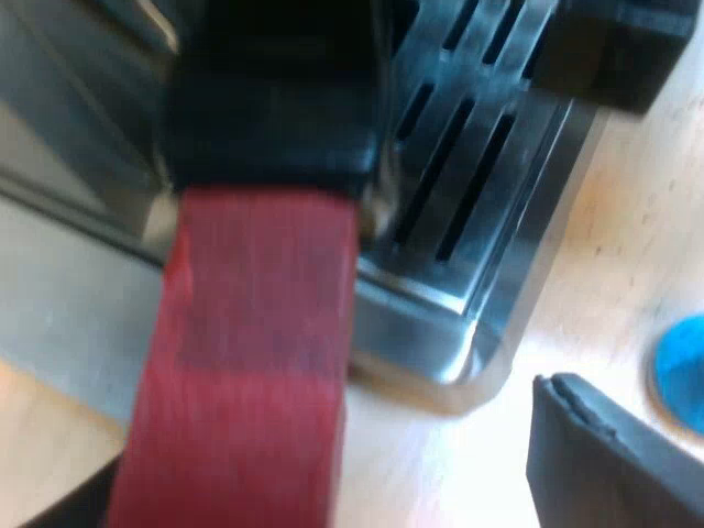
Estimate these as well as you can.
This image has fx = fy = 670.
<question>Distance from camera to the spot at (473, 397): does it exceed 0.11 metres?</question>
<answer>yes</answer>
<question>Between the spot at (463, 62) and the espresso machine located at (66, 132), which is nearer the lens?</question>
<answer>espresso machine located at (66, 132)</answer>
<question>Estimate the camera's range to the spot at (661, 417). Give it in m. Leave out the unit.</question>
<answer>0.256</answer>
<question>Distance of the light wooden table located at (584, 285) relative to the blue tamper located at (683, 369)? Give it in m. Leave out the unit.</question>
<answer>0.049</answer>
